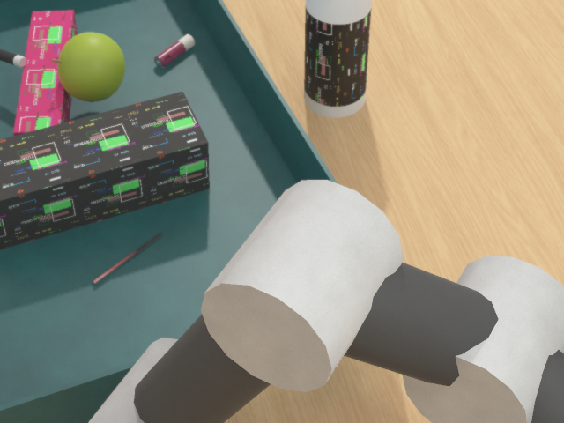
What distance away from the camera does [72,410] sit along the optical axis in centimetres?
86.5

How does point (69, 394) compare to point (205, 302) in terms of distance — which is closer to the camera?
point (205, 302)

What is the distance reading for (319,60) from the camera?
111.4 centimetres

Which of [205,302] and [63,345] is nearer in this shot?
[205,302]

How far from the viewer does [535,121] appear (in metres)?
1.16

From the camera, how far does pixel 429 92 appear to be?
1188 millimetres

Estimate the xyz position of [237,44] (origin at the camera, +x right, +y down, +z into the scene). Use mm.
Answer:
(-45, -170, 1153)

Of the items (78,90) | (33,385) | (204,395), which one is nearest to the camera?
(204,395)

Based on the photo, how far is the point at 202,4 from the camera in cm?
124.2

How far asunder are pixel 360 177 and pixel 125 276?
251 millimetres

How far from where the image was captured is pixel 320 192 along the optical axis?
573mm

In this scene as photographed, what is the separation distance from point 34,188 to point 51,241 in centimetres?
6.6

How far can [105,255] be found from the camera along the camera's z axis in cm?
103.0

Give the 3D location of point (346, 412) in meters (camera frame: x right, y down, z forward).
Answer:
(0.052, 0.163, 0.917)

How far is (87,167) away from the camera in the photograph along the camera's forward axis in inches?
39.89

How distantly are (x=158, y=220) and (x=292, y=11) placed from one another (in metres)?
0.35

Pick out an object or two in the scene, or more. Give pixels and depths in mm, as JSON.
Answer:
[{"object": "box", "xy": [42, 73], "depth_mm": 1147}]

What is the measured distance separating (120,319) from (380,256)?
1.506ft
